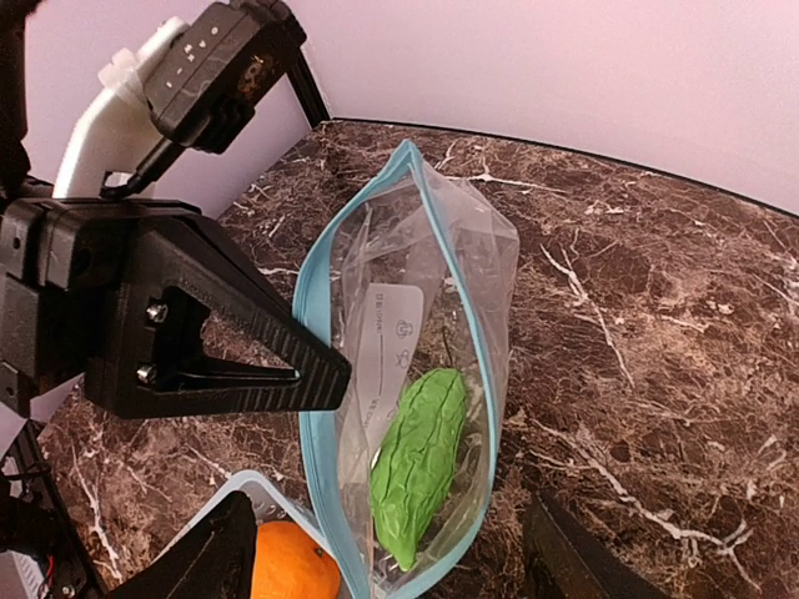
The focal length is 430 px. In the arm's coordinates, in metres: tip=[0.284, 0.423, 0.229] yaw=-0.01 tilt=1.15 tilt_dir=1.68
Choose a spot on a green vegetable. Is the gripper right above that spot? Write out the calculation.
Green vegetable: pixel (415, 468)
Going straight down, the gripper lands at: (472, 565)
Gap right in the image: about -0.014 m
Gap up in the image: about 0.043 m
Image right, in the arm's axes = (cos(yaw), sin(yaw)) = (cos(-0.01), sin(-0.01)) = (1.000, -0.010)
Image up, in the arm's axes = (-sin(yaw), cos(yaw)) = (0.010, 1.000)
Move = gap right * image right + gap up * image up = -0.014 * (1.000, -0.010) + 0.043 * (0.010, 1.000) = (-0.014, 0.043) m
Target = tip + move = (0.284, 0.423) + (-0.014, 0.043) = (0.270, 0.466) m
Length of the move = sqrt((-0.014)^2 + 0.043^2) = 0.045 m
Lined up (within 0.02 m)? 0.045 >= 0.02, so no
